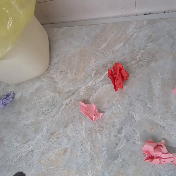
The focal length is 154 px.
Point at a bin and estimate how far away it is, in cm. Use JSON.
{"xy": [26, 52], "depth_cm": 43.3}
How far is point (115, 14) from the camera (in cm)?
52.0
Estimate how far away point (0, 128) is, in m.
0.491
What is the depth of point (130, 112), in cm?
38.1
